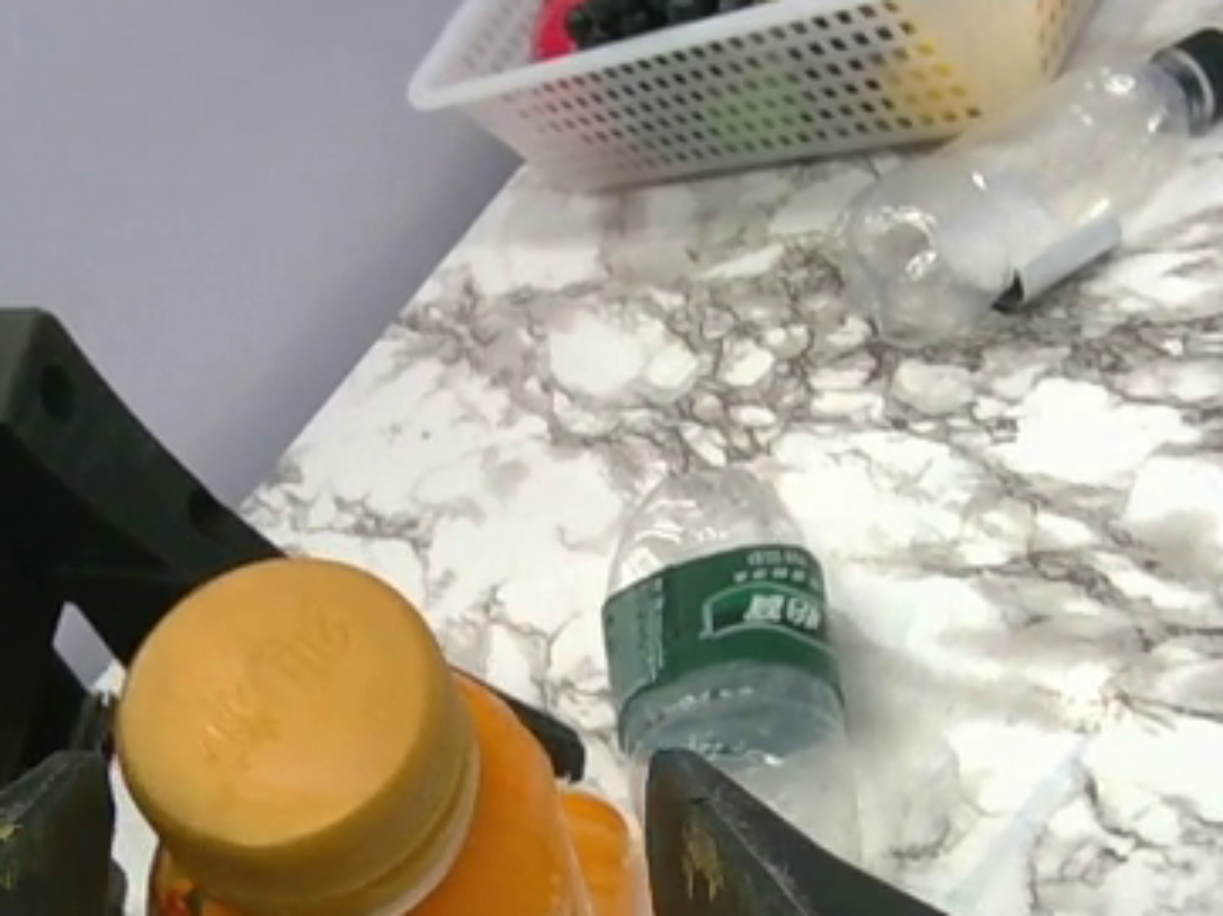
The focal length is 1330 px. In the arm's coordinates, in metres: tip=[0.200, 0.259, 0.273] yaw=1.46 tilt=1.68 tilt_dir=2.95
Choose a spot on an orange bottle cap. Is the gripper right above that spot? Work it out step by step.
Orange bottle cap: at (295, 725)
Spot straight below the gripper: (373, 787)
Offset right in the image ~ -0.005 m
Offset up in the image ~ 0.006 m
Image right, in the arm's axes = (cos(yaw), sin(yaw)) = (cos(1.46), sin(1.46)) = (0.111, 0.994)
Image up, in the arm's axes = (-sin(yaw), cos(yaw)) = (-0.994, 0.111)
Move = offset right * image right + offset up * image up = -0.005 * (0.111, 0.994) + 0.006 * (-0.994, 0.111) = (-0.007, -0.004) m
Goal = tip + move = (0.200, 0.259) + (-0.007, -0.004) = (0.193, 0.255) m
Length of the move = sqrt((-0.007)**2 + (-0.004)**2) = 0.008 m
Lined up (within 0.02 m)? 0.008 < 0.02, so yes
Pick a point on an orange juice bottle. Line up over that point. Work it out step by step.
Orange juice bottle: at (369, 883)
Spot straight below the gripper: (373, 787)
Offset right in the image ~ -0.007 m
Offset up in the image ~ -0.006 m
Image right, in the arm's axes = (cos(yaw), sin(yaw)) = (cos(1.46), sin(1.46)) = (0.111, 0.994)
Image up, in the arm's axes = (-sin(yaw), cos(yaw)) = (-0.994, 0.111)
Move = offset right * image right + offset up * image up = -0.007 * (0.111, 0.994) + (-0.006) * (-0.994, 0.111) = (0.005, -0.008) m
Goal = tip + move = (0.200, 0.259) + (0.005, -0.008) = (0.205, 0.251) m
Length of the move = sqrt(0.005**2 + (-0.008)**2) = 0.009 m
Lined up before moving (within 0.02 m)? 0.009 < 0.02, so yes
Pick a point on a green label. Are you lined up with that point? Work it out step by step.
Green label: at (738, 606)
Spot straight below the gripper: (373, 787)
Offset right in the image ~ -0.012 m (measured parallel to the ground, though from here the point appears right of the landing spot)
Offset up in the image ~ 0.219 m
Image right, in the arm's axes = (cos(yaw), sin(yaw)) = (cos(1.46), sin(1.46)) = (0.111, 0.994)
Image up, in the arm's axes = (-sin(yaw), cos(yaw)) = (-0.994, 0.111)
Move = offset right * image right + offset up * image up = -0.012 * (0.111, 0.994) + 0.219 * (-0.994, 0.111) = (-0.219, 0.012) m
Goal = tip + move = (0.200, 0.259) + (-0.219, 0.012) = (-0.019, 0.271) m
Length of the move = sqrt((-0.219)**2 + 0.012**2) = 0.219 m
Lined up (within 0.02 m)? 0.219 >= 0.02, so no
